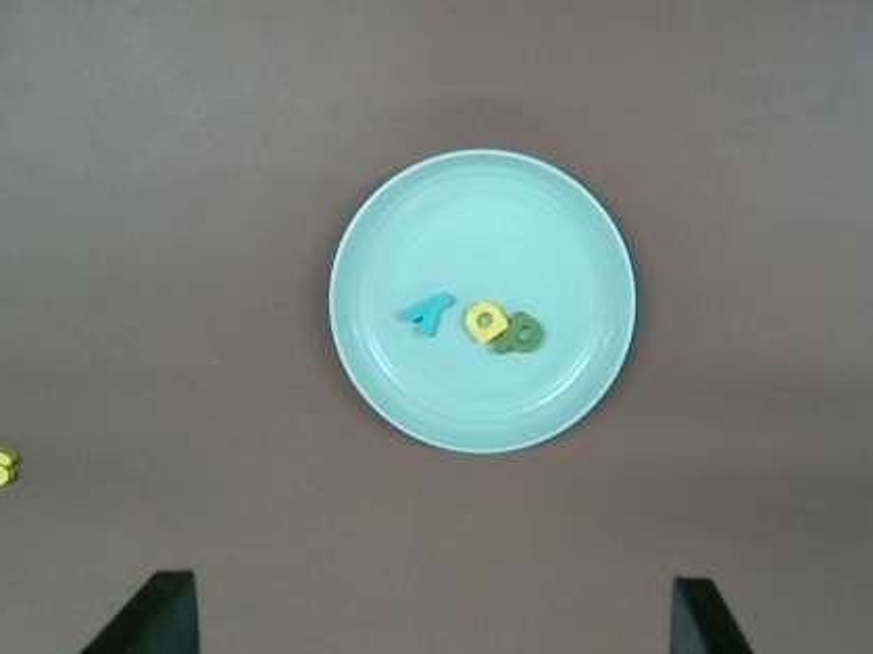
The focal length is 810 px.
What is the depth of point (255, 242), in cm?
54.5
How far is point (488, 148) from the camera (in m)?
0.54
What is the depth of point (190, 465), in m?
0.57
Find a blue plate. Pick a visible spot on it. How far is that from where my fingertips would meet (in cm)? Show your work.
Where the fingertips would meet: at (441, 594), depth ≈ 16.4 cm
Blue plate: at (482, 223), depth ≈ 53.7 cm
Ahead = object depth - fingertip depth = 53.7 - 16.4 = 37.3 cm
Right of the fingertips ≈ 0.2 cm
Down from the fingertips ≈ -11.1 cm
Distance = √(ahead² + right² + down²) = √(37.3² + 0.2² + (-11.1)²) = 38.9 cm
